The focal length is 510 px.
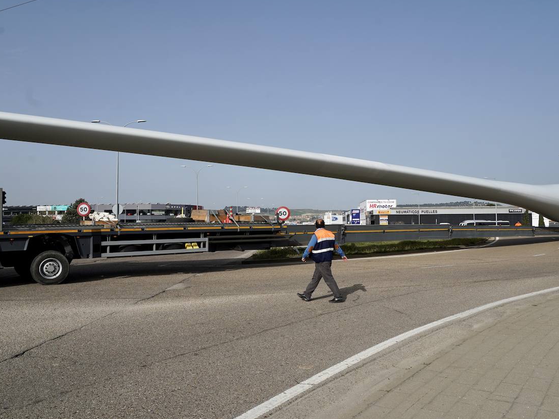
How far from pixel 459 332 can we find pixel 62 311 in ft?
22.0

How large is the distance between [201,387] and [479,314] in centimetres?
541

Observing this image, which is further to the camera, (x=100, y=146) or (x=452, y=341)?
(x=100, y=146)

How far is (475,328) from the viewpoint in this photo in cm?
752

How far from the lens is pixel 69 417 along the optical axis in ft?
14.3

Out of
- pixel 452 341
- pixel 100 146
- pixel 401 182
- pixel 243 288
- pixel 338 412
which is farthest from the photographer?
pixel 401 182

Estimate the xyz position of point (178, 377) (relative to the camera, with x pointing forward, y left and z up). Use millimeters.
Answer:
(5402, 1072, -1782)

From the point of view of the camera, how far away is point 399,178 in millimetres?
21752

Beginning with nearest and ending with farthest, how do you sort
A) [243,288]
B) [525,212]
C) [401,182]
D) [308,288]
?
[308,288] < [243,288] < [401,182] < [525,212]

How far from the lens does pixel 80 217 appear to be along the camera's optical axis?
53.4ft

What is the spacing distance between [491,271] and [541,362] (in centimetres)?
1003

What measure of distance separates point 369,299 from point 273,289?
2.42 metres

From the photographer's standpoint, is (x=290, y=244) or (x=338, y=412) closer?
(x=338, y=412)

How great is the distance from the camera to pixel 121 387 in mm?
5110

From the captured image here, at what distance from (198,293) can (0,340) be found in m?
4.53

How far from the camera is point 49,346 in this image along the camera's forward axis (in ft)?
22.1

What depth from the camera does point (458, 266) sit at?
16.6m

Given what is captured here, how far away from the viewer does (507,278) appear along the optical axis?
13.5m

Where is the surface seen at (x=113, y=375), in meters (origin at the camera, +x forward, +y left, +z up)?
(5.48, 1.77, -1.79)

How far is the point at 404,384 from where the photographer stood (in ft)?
16.4

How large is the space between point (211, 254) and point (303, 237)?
9018 millimetres

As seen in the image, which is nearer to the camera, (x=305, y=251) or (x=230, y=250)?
(x=305, y=251)

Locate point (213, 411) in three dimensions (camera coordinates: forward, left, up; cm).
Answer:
(445, 58, -176)
